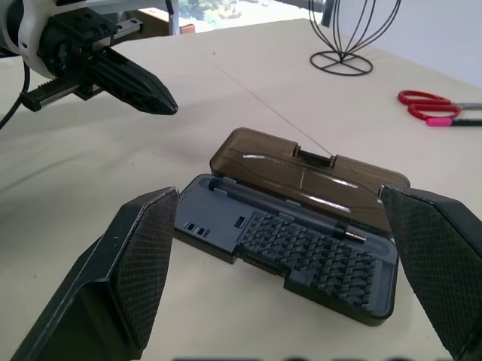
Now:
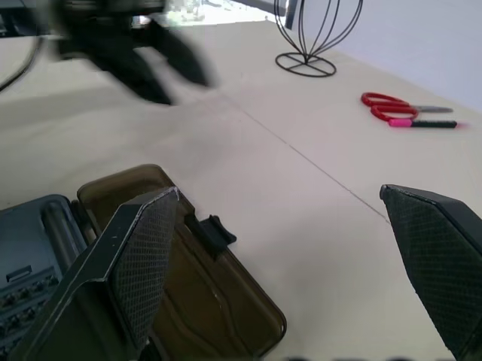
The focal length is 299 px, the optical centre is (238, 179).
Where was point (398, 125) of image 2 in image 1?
[436, 125]
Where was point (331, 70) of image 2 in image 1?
[368, 68]
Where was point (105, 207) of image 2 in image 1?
hidden
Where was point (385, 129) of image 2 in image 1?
[422, 129]
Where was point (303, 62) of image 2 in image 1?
[338, 60]
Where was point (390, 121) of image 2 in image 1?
[428, 120]
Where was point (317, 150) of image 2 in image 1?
[348, 151]
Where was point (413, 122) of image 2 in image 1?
[453, 121]
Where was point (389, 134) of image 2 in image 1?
[426, 133]
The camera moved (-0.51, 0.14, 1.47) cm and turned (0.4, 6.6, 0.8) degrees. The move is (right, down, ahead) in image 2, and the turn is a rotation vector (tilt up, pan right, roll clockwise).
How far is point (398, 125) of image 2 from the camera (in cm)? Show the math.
In image 1: (436, 125)
Lens distortion: small
Without the rotation = (436, 125) rotated by (-0.4, -6.6, -0.8) degrees = (389, 128)
Disparity in x = 389 - 398 = -9 px, too small to triangulate
Depth ≈ 46.5 cm
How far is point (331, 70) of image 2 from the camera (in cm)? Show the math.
In image 1: (368, 68)
Lens distortion: small
Without the rotation = (368, 68) rotated by (-0.4, -6.6, -0.8) degrees = (327, 73)
Disparity in x = 327 - 331 = -4 px, too small to triangulate
Depth ≈ 63.7 cm
